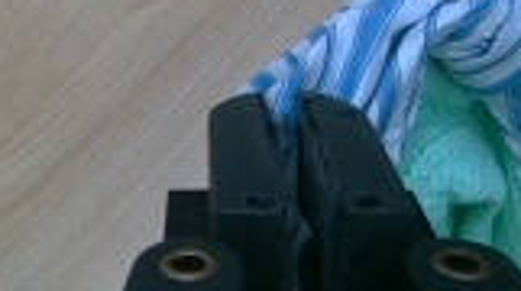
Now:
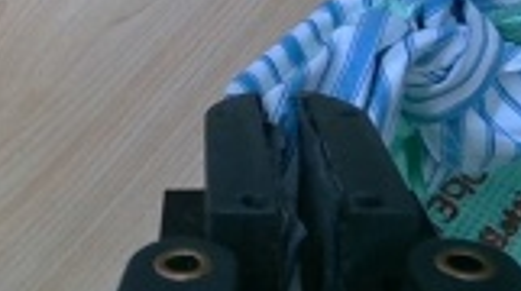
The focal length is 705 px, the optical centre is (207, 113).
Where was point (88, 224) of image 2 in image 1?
[111, 211]
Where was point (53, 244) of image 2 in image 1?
[75, 229]
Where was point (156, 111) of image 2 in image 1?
[179, 100]
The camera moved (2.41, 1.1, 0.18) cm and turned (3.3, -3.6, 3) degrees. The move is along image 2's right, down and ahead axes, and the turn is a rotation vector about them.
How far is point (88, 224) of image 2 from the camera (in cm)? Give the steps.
Match in image 1: (111, 211)
Lens distortion: small
With the camera's turn undone = (111, 211) rotated by (-3.3, 3.6, -3) degrees = (161, 256)
Shift in x = 161 - 88 = 73 px
Pixels from centre = 161 - 207 = -46 px
Depth = (focal length · move right - pixels from centre · move ahead) / shift = (705 · 2.41 - (-46) · 0.18) / 73 = (1699.05 - (-8.28)) / 73 = 1707.33 / 73 = 23.4 cm
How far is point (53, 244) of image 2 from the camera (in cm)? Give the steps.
Match in image 1: (75, 229)
Lens distortion: small
With the camera's turn undone = (75, 229) rotated by (-3.3, 3.6, -3) degrees = (126, 275)
Shift in x = 126 - 53 = 73 px
Pixels from centre = 126 - 207 = -81 px
Depth = (focal length · move right - pixels from centre · move ahead) / shift = (705 · 2.41 - (-81) · 0.18) / 73 = (1699.05 - (-14.58)) / 73 = 1713.63 / 73 = 23.5 cm
